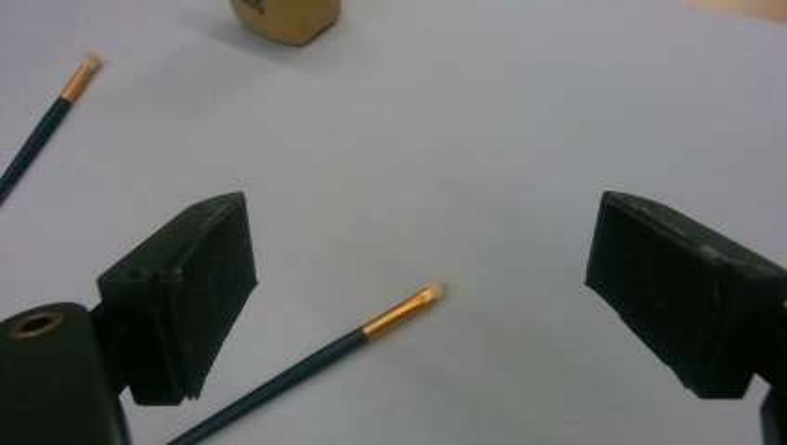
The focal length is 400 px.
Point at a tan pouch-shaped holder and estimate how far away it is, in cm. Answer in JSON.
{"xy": [283, 19], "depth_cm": 28.1}
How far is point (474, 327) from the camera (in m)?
0.180
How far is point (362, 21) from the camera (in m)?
0.318
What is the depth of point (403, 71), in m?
0.281
